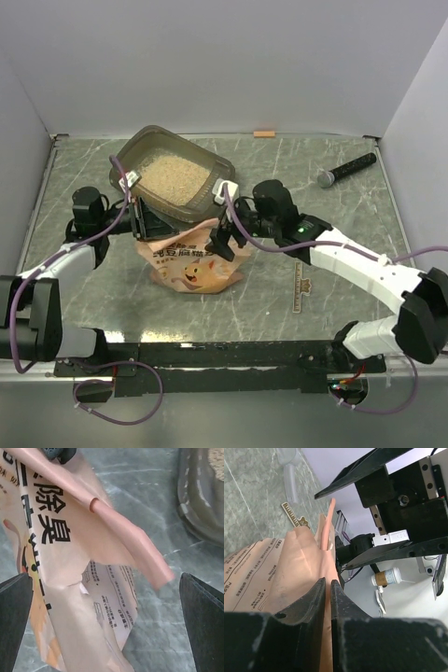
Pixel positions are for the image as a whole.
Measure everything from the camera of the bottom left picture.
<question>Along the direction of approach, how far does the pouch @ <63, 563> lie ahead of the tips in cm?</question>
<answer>About 2 cm</answer>
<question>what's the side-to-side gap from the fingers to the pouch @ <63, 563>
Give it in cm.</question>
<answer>Left by 3 cm</answer>
